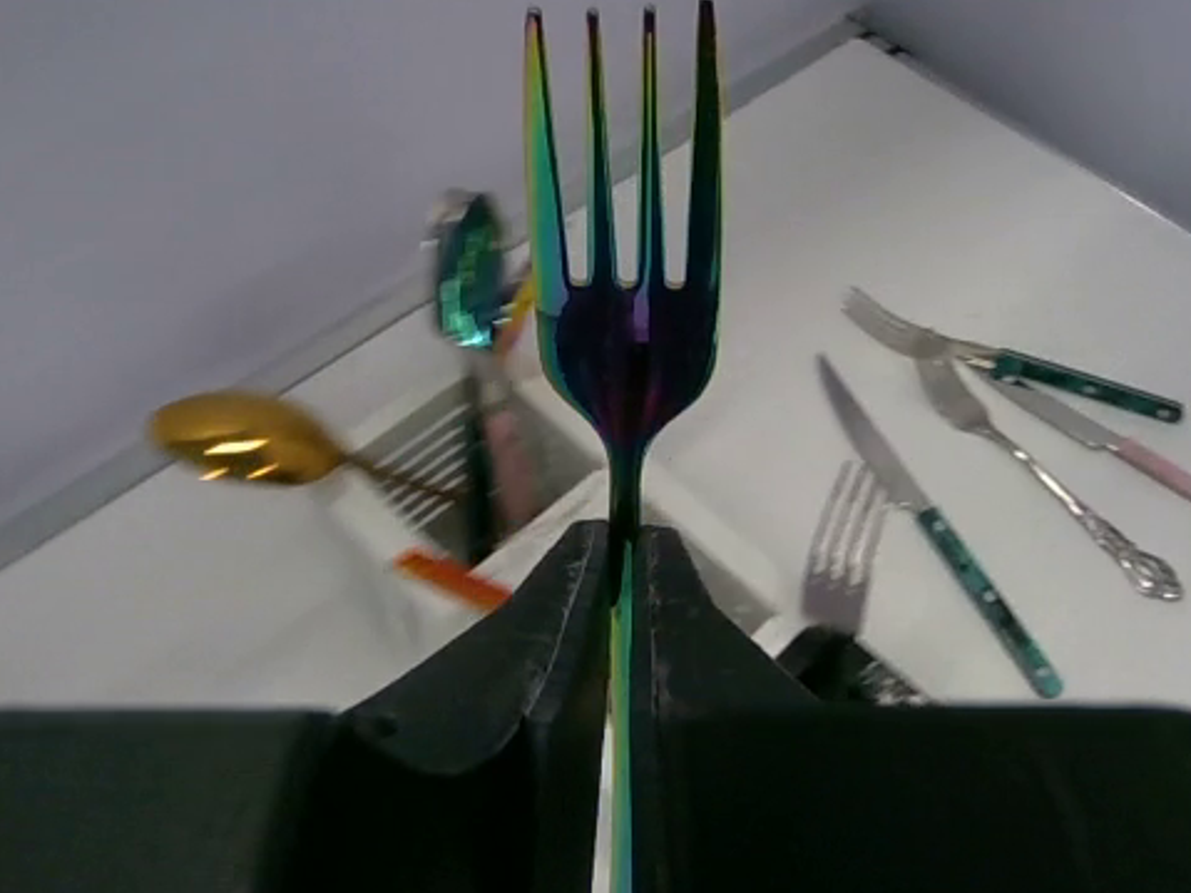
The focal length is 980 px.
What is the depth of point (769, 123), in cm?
71.5
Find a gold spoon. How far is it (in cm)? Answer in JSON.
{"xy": [237, 434], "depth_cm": 35.2}
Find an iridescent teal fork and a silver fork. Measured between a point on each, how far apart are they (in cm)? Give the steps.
Iridescent teal fork: pixel (625, 347), depth ≈ 13.0 cm
Silver fork: pixel (1154, 580), depth ≈ 52.1 cm
Gap across the image ≈ 28.6 cm
Depth gap = 52.1 − 13.0 = 39.1 cm
Total distance = √(gap across the image² + depth gap²) = √(28.6² + 39.1²) = 48.4 cm
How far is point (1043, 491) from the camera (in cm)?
55.0
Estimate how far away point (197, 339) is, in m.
0.537
